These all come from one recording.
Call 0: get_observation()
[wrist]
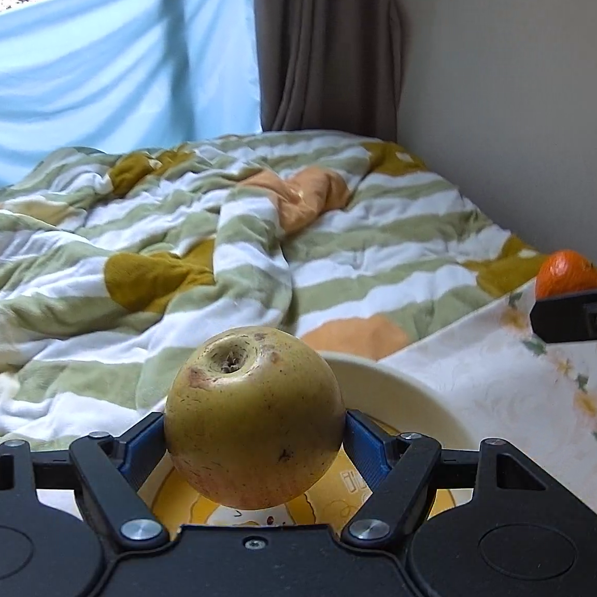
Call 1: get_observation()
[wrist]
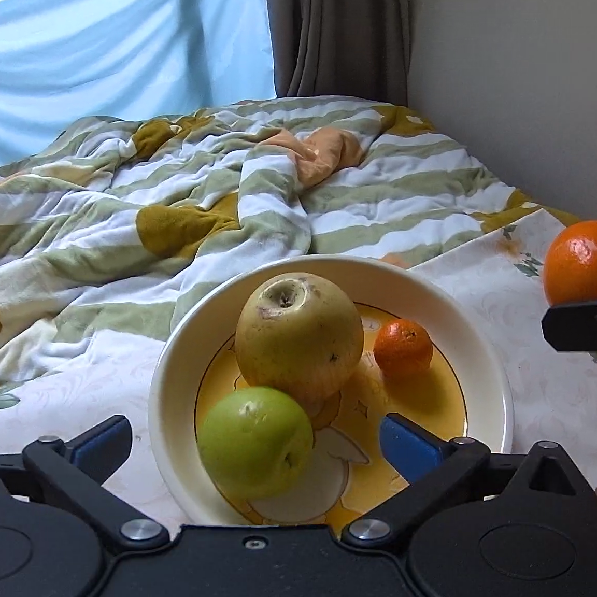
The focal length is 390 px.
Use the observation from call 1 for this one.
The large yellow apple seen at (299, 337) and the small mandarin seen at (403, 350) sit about 2.5 inches from each other.
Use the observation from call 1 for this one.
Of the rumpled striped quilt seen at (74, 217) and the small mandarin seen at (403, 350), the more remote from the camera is the rumpled striped quilt.
